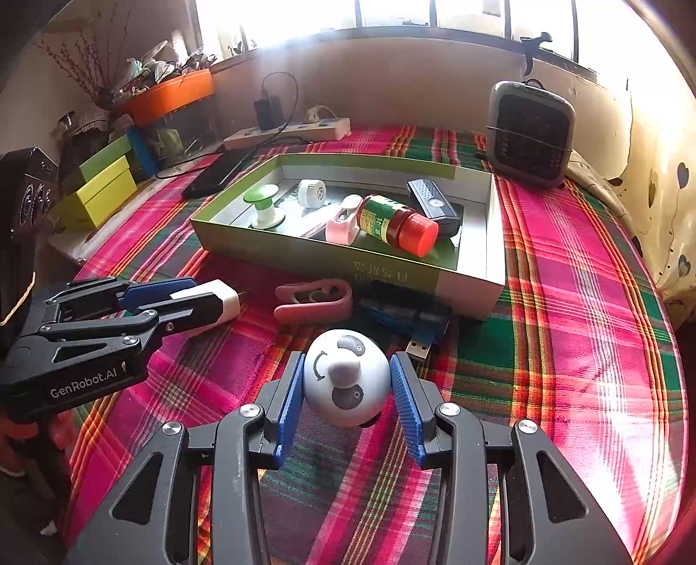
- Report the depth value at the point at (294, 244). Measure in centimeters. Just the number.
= 16.8
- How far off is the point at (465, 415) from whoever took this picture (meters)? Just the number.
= 0.072
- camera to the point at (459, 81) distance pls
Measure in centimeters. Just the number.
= 34.1
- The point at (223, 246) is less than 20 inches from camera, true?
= yes
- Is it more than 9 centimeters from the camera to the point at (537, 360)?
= yes
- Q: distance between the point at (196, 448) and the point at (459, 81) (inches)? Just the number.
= 22.4
